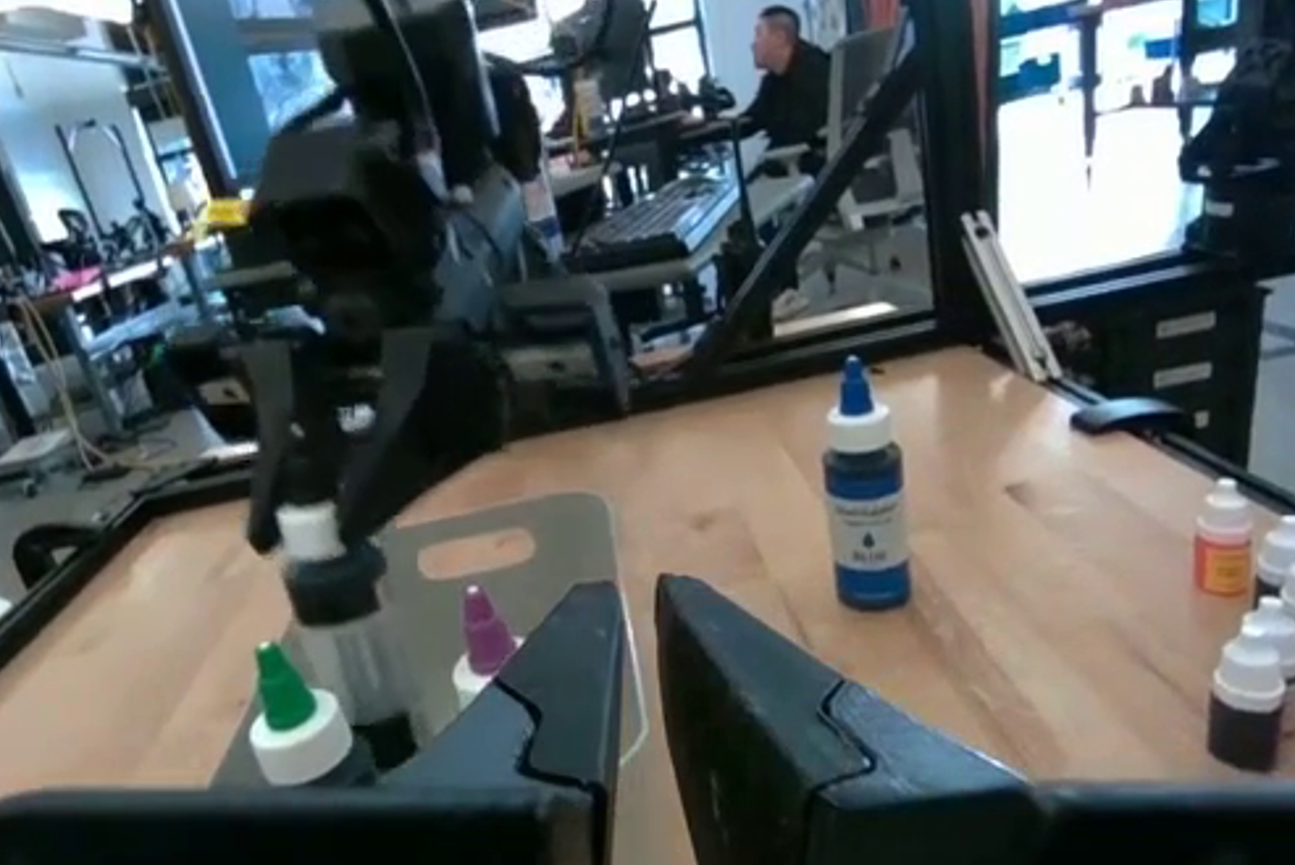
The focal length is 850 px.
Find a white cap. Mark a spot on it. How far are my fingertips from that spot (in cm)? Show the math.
Where the fingertips would meet: at (629, 600), depth ≈ 11.0 cm
White cap: at (1246, 687), depth ≈ 26.9 cm
Ahead = object depth - fingertip depth = 26.9 - 11.0 = 15.9 cm
Right of the fingertips ≈ 21.2 cm
Down from the fingertips ≈ 5.6 cm
Straight-line distance = √(ahead² + right² + down²) = √(15.9² + 21.2² + 5.6²) = 27.1 cm
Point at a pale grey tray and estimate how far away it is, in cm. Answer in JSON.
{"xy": [563, 521], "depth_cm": 40.5}
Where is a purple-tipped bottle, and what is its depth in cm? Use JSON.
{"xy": [487, 637], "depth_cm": 25.7}
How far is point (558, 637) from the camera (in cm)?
8.7
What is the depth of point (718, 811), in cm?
8.0
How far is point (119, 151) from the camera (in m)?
4.786
